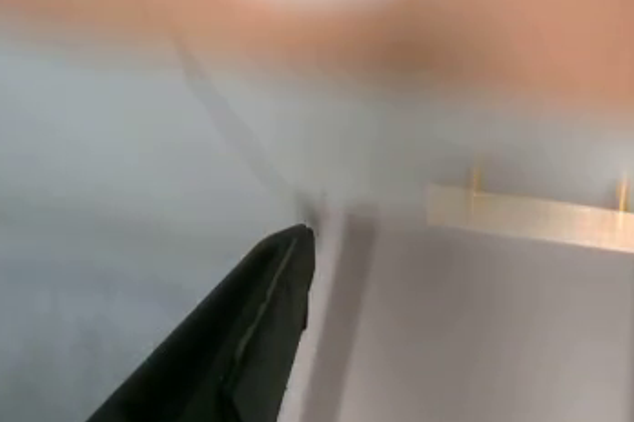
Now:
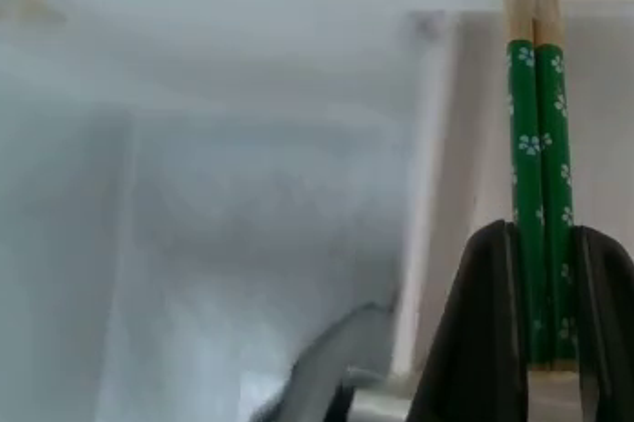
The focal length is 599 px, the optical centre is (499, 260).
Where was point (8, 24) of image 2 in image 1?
out of view
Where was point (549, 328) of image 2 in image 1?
moved
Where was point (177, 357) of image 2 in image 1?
out of view
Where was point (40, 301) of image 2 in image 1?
out of view
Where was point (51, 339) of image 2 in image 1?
out of view
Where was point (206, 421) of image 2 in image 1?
out of view
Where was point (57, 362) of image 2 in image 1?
out of view
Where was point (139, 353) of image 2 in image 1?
out of view
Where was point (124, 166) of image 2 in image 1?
out of view
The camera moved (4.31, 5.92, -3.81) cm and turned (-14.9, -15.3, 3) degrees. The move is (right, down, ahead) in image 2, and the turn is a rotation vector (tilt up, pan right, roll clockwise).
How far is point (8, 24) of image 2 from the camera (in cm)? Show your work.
Match in image 1: out of view, so can't triangulate
Estimated depth ~ 60.8 cm
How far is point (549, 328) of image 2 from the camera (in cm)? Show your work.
Match in image 1: it moved, so can't triangulate
Estimated depth ~ 13.5 cm
